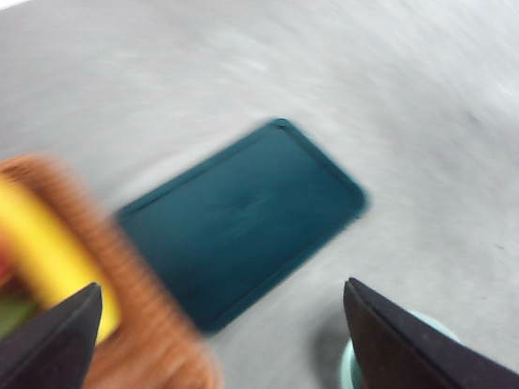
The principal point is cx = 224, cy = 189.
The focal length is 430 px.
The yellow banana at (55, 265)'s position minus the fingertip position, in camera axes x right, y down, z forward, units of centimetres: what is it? (-14.6, 3.5, 24.5)
